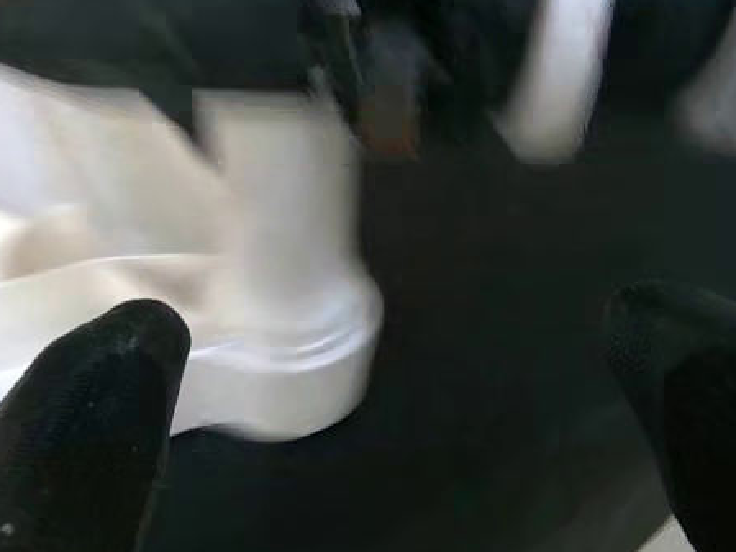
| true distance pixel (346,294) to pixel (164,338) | 5 inches |
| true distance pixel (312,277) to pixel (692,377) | 6 inches |
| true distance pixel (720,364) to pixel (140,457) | 3 inches |
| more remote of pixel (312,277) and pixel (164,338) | Pixel (312,277) |
